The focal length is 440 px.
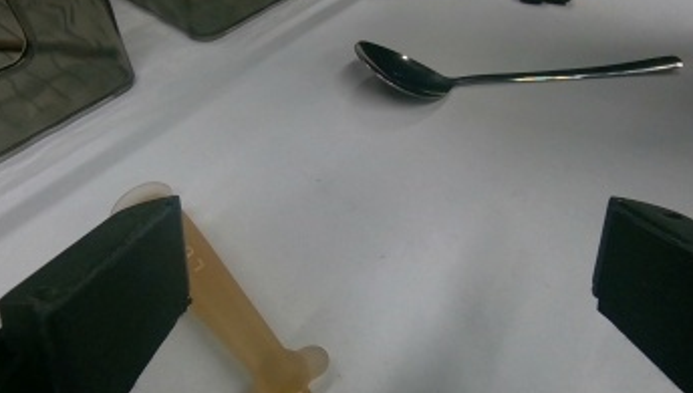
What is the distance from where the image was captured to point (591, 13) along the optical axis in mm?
269

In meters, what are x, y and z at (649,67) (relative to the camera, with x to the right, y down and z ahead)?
(0.166, -0.071, 0.234)

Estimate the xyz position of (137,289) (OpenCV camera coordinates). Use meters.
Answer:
(-0.034, 0.015, 0.071)

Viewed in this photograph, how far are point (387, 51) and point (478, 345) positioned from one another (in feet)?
0.437

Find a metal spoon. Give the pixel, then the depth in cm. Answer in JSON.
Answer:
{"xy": [428, 77], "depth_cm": 20.4}

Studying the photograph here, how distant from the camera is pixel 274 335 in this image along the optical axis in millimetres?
125

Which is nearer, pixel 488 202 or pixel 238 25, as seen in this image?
pixel 488 202

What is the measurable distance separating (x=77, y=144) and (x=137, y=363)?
132mm

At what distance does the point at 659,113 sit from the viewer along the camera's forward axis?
0.701 feet

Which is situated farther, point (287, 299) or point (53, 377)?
point (287, 299)

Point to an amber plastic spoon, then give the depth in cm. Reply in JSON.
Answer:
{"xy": [236, 327], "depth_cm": 12.3}

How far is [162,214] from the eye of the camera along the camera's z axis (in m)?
0.078

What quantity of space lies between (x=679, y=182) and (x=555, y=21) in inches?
4.92

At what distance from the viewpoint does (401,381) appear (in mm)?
128

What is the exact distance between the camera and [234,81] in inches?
7.95

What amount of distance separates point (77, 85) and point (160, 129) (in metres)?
0.035

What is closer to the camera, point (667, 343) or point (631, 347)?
point (667, 343)

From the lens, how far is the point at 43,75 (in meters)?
0.159

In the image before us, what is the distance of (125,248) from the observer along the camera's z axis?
2.68 inches
